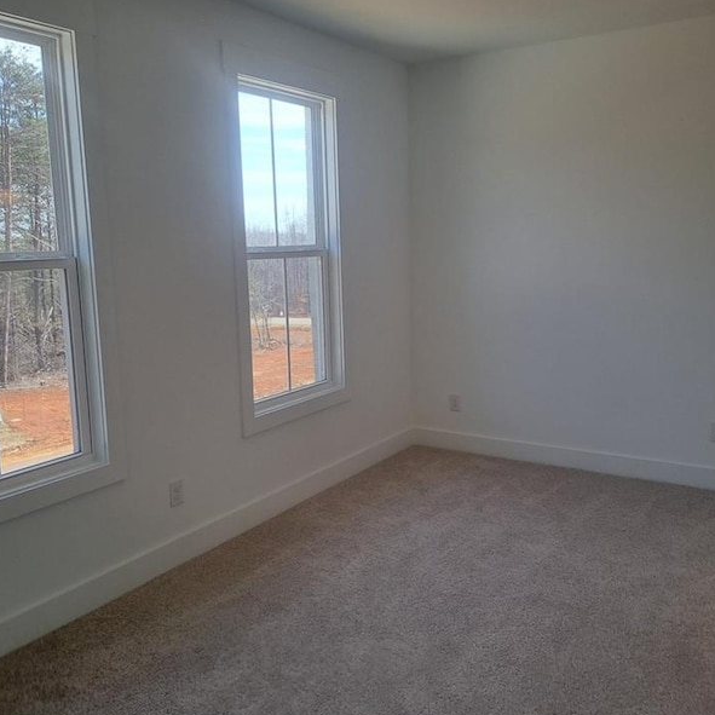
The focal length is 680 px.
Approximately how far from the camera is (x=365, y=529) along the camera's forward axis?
3.37 meters

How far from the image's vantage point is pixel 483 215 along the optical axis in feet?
14.2

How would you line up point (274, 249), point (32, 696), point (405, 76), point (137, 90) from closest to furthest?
point (32, 696) → point (137, 90) → point (274, 249) → point (405, 76)

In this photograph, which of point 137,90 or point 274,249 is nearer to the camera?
point 137,90

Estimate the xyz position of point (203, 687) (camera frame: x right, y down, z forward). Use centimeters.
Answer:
(-50, 107, 219)

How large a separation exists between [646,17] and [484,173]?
47.0 inches

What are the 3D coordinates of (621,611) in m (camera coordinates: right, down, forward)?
(1.01, 0.97, 2.58)

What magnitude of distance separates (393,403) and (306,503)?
1.13 metres

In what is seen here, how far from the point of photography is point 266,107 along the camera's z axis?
3.44 meters

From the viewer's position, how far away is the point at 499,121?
13.7ft

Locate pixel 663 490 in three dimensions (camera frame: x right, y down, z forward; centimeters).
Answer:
(171, 75, 379)

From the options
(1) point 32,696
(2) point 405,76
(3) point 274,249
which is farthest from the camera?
(2) point 405,76

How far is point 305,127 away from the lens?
375cm

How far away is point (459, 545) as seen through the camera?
3175 millimetres

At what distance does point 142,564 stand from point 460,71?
3.37 meters

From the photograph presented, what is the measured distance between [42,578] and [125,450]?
1.81 ft

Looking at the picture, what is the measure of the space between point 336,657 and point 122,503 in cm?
109

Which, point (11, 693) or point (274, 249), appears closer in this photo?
point (11, 693)

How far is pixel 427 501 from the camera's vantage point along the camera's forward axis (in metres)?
3.72

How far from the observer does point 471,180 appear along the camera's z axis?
432 centimetres

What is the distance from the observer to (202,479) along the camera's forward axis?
315 cm

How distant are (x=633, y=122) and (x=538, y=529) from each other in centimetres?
228

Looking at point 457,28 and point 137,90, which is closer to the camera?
point 137,90
